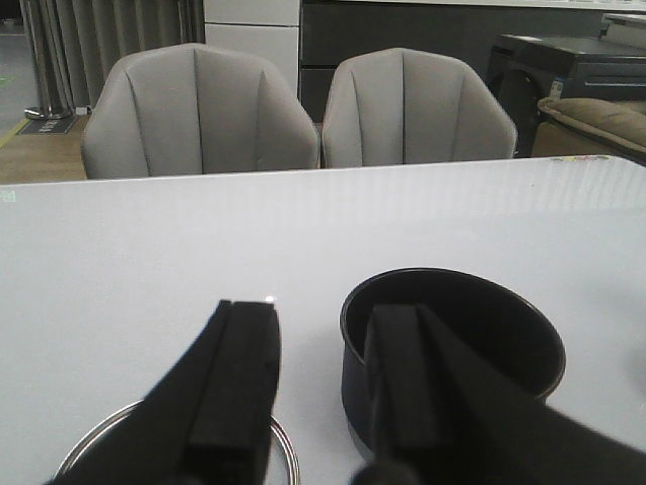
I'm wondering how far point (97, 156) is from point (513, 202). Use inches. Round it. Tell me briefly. Measured in 3D, the distance from point (513, 202) to point (97, 156) is 30 inches.
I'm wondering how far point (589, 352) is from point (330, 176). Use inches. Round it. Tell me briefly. Measured in 3D, the distance from point (330, 176) to point (589, 352) is 20 inches.
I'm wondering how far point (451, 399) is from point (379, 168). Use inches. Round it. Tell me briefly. Measured in 3D, the distance from point (379, 168) to point (451, 399) is 34 inches.
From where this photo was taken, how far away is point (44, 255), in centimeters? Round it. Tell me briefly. Point (44, 255) is at a depth of 62 centimeters.
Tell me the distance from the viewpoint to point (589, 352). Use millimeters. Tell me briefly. Point (589, 352) lies at roughly 509 millimeters from the camera.
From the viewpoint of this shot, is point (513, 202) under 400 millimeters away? no
